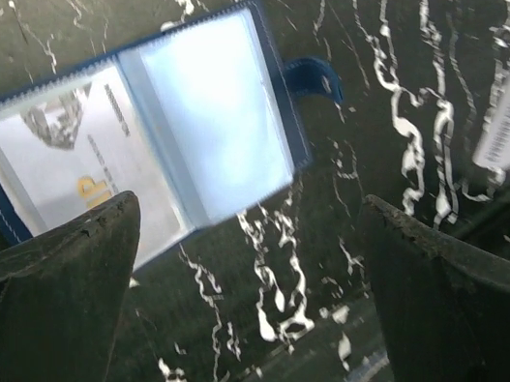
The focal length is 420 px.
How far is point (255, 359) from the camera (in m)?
0.267
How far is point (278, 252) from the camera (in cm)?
26.2
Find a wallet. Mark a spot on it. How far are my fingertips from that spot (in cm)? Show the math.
Where the fingertips would meet: pixel (247, 203), depth ≈ 14.9 cm
Wallet: pixel (166, 121), depth ≈ 19.7 cm
Forward = object depth − fingertip depth = 19.7 − 14.9 = 4.8 cm
Right of the fingertips ≈ -3.9 cm
Down from the fingertips ≈ -3.3 cm
Straight-line distance = √(forward² + right² + down²) = √(4.8² + (-3.9)² + (-3.3)²) = 7.0 cm
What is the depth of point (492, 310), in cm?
6.7
